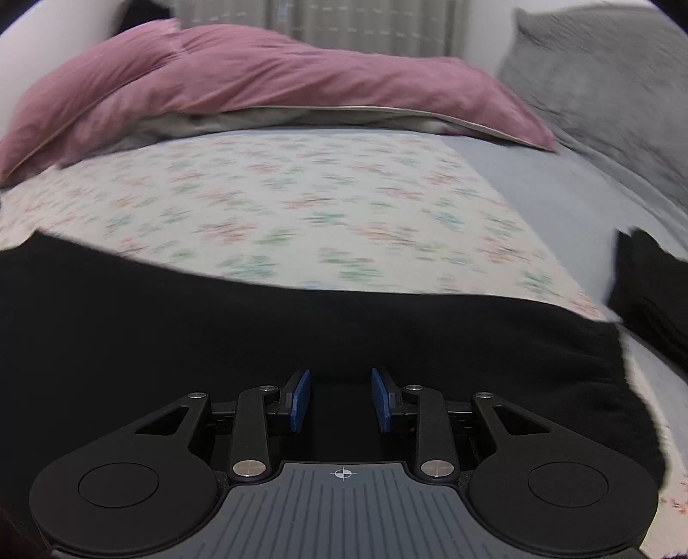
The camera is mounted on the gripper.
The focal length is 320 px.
How far is the spot at pixel column 450, row 208 to the spot at pixel column 607, row 268?
a) 188 cm
b) 23 cm
c) 93 cm
d) 46 cm
b) 23 cm
Is the spot at pixel column 466, row 420 at less than 3.5 cm from the camera?
a) No
b) Yes
a) No
In this image, is the spot at pixel column 496, row 204 over 20 cm away from the camera?
a) Yes
b) No
a) Yes
Checking: how far is the spot at pixel column 450, row 208 from my camera right now?
a) 70 cm
b) 22 cm
c) 12 cm
d) 39 cm
d) 39 cm
Which has the lower depth value, the spot at pixel column 607, row 268 or the spot at pixel column 263, row 441?
a) the spot at pixel column 263, row 441
b) the spot at pixel column 607, row 268
a) the spot at pixel column 263, row 441
